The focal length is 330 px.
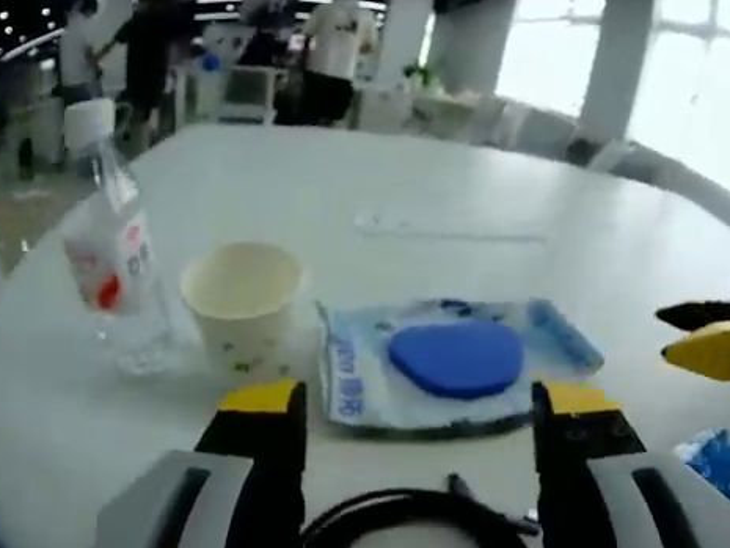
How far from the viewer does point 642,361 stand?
0.791 feet

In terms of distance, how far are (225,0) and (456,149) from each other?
5858 mm

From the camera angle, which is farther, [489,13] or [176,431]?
[489,13]

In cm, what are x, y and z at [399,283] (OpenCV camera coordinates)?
(3.3, 0.9, 32.4)

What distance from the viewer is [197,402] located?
0.622 ft

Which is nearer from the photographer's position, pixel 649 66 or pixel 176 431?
pixel 176 431

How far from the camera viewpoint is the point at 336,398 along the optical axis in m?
0.189

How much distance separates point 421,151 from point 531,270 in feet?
1.750

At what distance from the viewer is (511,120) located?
2.120 meters

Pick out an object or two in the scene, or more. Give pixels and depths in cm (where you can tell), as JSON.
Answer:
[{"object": "white table", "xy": [372, 181], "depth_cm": 56.1}, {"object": "small blue wrapper", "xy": [726, 465]}, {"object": "blue packet", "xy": [357, 365], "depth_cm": 21.4}, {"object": "clear water bottle", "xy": [109, 252]}, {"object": "flat white strip", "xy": [451, 228], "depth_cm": 44.0}, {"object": "paper cup", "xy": [242, 303], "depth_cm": 17.6}]

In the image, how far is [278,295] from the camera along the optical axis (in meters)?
0.181

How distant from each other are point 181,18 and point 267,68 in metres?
1.257

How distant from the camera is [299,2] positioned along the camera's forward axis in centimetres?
232.4

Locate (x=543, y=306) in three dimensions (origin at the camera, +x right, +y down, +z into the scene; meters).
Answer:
(0.161, 0.033, 0.272)

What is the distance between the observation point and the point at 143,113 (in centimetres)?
194.0

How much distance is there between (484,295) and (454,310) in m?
0.053

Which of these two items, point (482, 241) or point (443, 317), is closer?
point (443, 317)

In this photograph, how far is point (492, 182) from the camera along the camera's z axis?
650 mm
